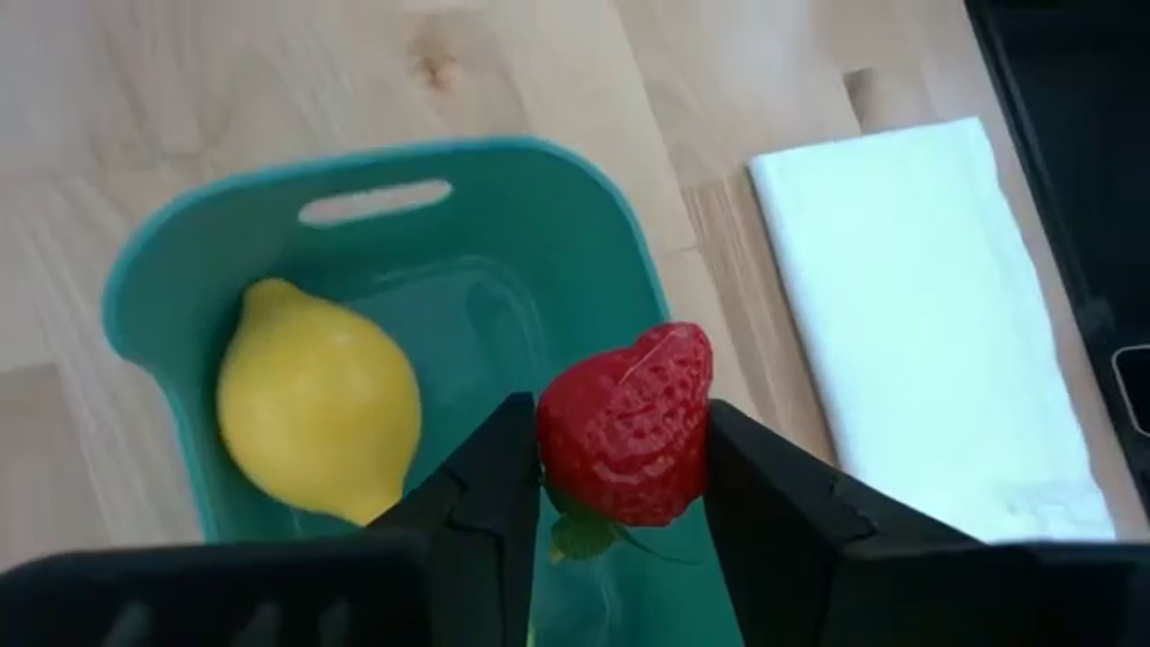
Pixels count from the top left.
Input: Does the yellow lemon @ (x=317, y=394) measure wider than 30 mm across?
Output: yes
